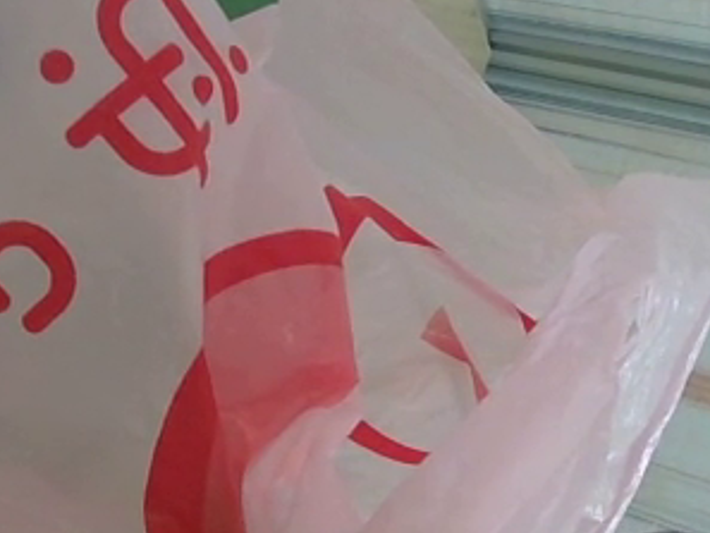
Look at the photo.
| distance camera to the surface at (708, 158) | 853 mm |
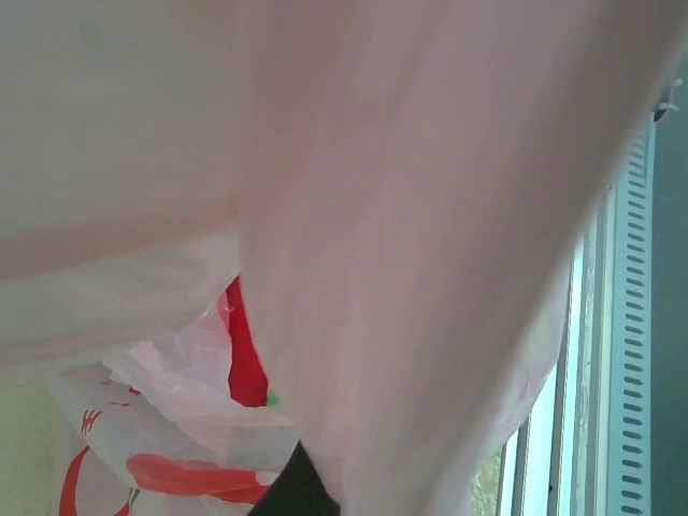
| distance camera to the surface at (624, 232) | 389 mm |
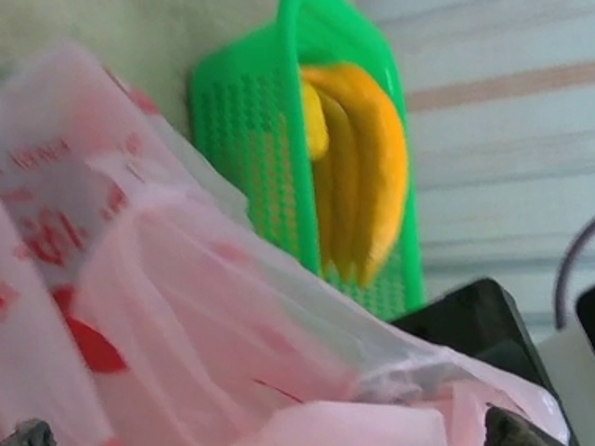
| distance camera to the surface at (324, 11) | 438 mm |
